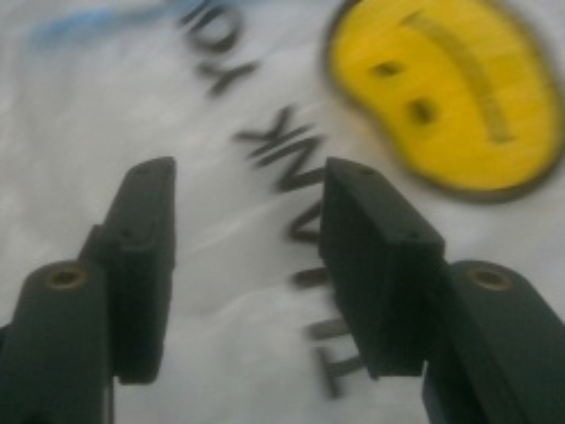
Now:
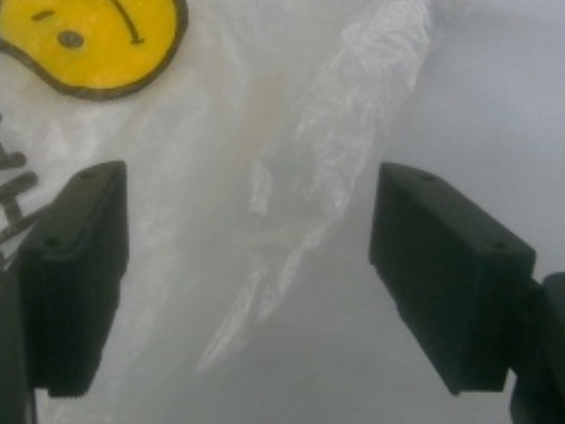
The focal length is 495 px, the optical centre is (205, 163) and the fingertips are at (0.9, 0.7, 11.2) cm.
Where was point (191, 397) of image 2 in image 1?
out of view
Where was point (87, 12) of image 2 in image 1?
[443, 84]
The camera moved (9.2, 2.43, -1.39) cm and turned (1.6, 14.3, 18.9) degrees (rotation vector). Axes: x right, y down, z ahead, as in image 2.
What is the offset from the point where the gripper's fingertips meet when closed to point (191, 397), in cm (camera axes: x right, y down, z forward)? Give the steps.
Match in image 1: out of view, so can't triangulate
Estimated depth ≈ 14.9 cm
Right of the camera = (x - centre x) · depth / focal length = (191 - 205) · 14.9 / 495 = -0.4 cm
Down from the camera = (y - centre y) · depth / focal length = (397 - 163) · 14.9 / 495 = 7.0 cm
Offset = (right, down, depth) - fingertips = (-0.4, 7.0, 14.9) - (0.9, 0.7, 11.2) = (-1.3, 6.3, 3.7) cm
Would closing now pinch that exact spot? no
